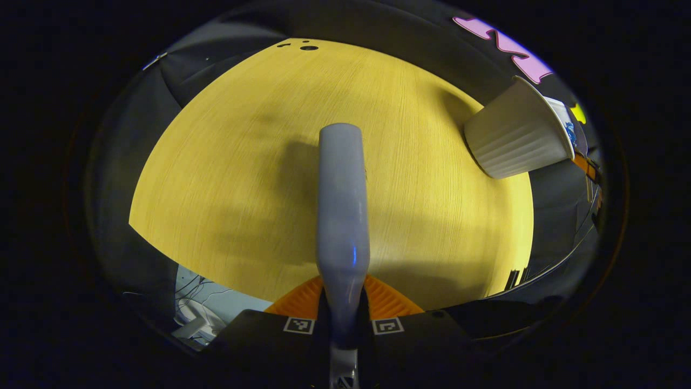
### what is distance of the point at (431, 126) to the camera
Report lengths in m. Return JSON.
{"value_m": 0.286}

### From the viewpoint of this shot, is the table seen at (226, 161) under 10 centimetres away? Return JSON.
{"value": false}

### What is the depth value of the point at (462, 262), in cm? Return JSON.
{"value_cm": 24.2}

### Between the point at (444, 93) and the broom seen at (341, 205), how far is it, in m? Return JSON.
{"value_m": 0.503}

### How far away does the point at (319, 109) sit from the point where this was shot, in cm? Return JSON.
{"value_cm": 23.8}

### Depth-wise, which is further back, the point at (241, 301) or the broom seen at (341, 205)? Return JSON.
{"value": "point at (241, 301)"}

